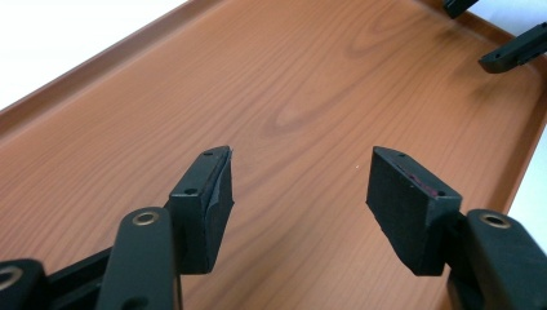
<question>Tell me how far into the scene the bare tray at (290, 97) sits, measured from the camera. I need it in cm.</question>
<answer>20.2 centimetres</answer>
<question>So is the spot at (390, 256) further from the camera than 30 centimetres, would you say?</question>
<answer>nope</answer>
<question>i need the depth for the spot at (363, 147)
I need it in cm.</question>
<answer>19.0 centimetres</answer>
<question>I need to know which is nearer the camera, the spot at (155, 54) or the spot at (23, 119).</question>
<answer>the spot at (23, 119)</answer>
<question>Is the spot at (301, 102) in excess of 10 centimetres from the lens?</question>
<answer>yep</answer>
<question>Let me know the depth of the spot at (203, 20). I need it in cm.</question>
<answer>22.7 centimetres</answer>
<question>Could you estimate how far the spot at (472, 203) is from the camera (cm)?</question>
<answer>17.9 centimetres</answer>
